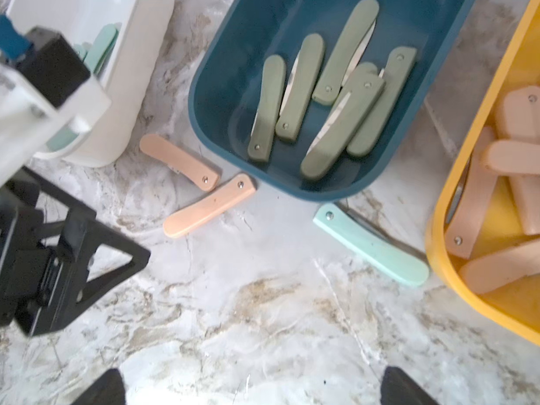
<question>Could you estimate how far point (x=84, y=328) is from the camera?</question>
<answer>0.290 meters</answer>
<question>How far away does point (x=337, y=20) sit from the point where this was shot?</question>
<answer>0.294 meters</answer>
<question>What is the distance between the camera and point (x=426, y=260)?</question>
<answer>0.241 meters</answer>
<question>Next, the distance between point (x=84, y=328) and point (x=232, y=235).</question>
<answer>0.182 meters</answer>
